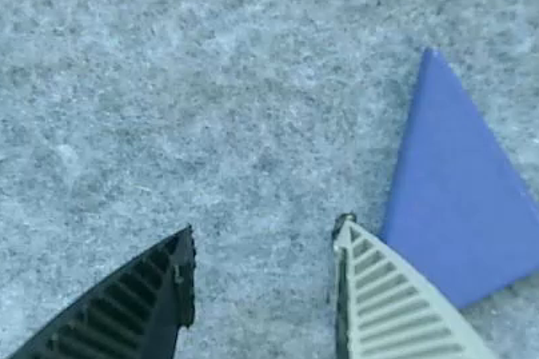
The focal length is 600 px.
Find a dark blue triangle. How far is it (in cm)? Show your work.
Location: (464, 222)
Endpoints: (382, 225), (502, 149)
Size in the image = √((502 − 382)² + (225 − 149)²) = 142 px
Physical size ≈ 2.6 cm
Depth = focal length × physical size / size in the image = 600 × 2.6 / 142 = 11.0 cm
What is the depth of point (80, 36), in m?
0.13
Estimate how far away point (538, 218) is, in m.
0.11
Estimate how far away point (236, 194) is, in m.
0.13
